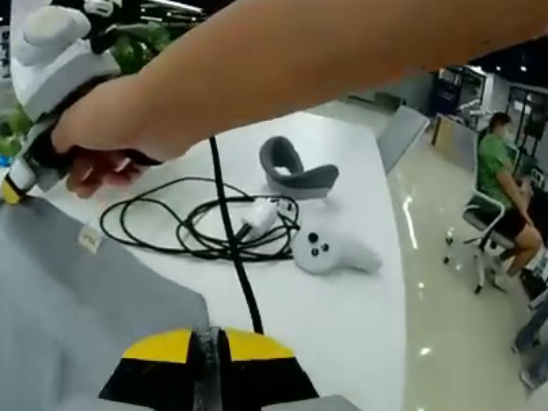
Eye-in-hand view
- What depth does the camera see point (71, 162) at in cm? Roughly is fine. Just the number.
= 20
- Say how far the white controller @ (335, 250) is from point (445, 224). Answer in cm. Roughly is fine. Just the number.
= 266
- Between the white controller @ (335, 250) and point (201, 220), how much farther out is the latter in cm? Roughly is fine. Just the number.
= 7
- the camera and point (445, 224) less than 600 cm apart?
= yes
- Give the range difference of point (453, 171) relative to point (56, 22). Answer in cm. Roughly is fine. Just the number.
= 403
- How far into the scene is point (407, 174), counting from the camera in cm? Roughly is fine. Just the number.
= 351
- What is the true 3D distance from point (71, 162) to point (453, 171) in cm? Roughly is fine. Just the number.
= 514
- Please tell me the depth of point (369, 369) as seen from the camera. Answer in cm. Roughly is fine. Just the number.
= 26
